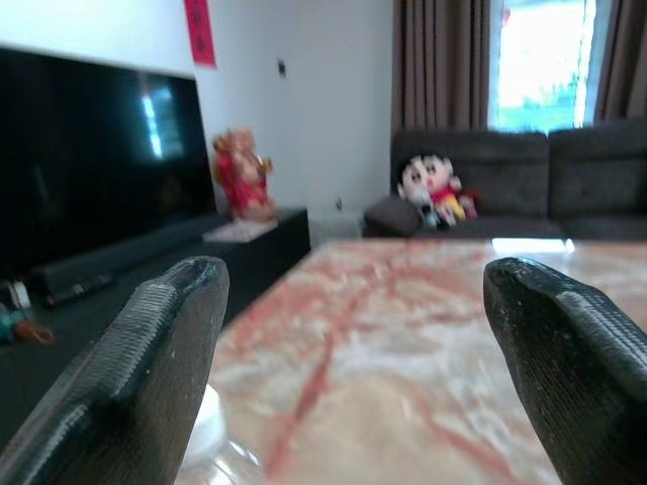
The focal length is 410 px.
The spot at pixel (277, 317) is how far from the camera? Reply in plain English.
Answer:
Depth: 528 millimeters.
How distant is the spot at pixel (413, 303) from the spot at pixel (452, 424)? Reply in plain English.
Answer:
About 229 millimeters apart.
How far from the camera would you say the spot at pixel (452, 424) is? Reply in plain English.
Answer:
Its depth is about 311 millimeters.
The spot at pixel (45, 314): more than 2200 millimeters from the lens or not?
Answer:
no
distance from the spot at pixel (277, 317) to the spot at pixel (45, 314)? Reply in plain English.
Answer:
Around 749 millimeters, point to point.
Which sits closer to the camera, the spot at pixel (552, 424) or the spot at pixel (15, 333), in this frame? Reply in plain English.
Answer:
The spot at pixel (552, 424) is in front.
